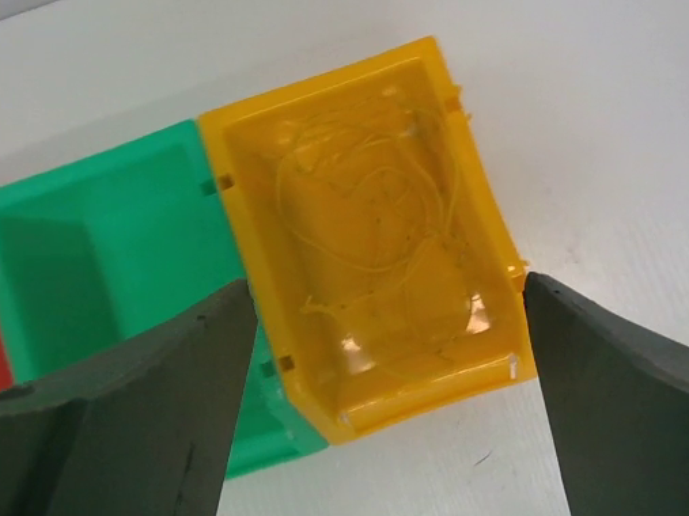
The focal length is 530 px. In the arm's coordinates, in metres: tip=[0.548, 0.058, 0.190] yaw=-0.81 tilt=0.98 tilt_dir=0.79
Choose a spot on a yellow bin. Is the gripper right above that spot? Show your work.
Yellow bin: pixel (385, 265)
Going straight down, the gripper lands at: (409, 280)
Error right in the picture ~ -0.014 m
Error up in the picture ~ 0.010 m
Picture right, in the arm's axes = (cos(yaw), sin(yaw)) = (cos(-0.81), sin(-0.81)) = (0.689, -0.724)
Picture up, in the arm's axes = (-sin(yaw), cos(yaw)) = (0.724, 0.689)
Move = error right * picture right + error up * picture up = -0.014 * (0.689, -0.724) + 0.010 * (0.724, 0.689) = (-0.002, 0.017) m
Target = tip + move = (0.548, 0.058) + (-0.002, 0.017) = (0.546, 0.075) m
Distance to move = sqrt((-0.002)**2 + 0.017**2) = 0.017 m
Lined up (within 0.02 m)? 0.017 < 0.02, so yes
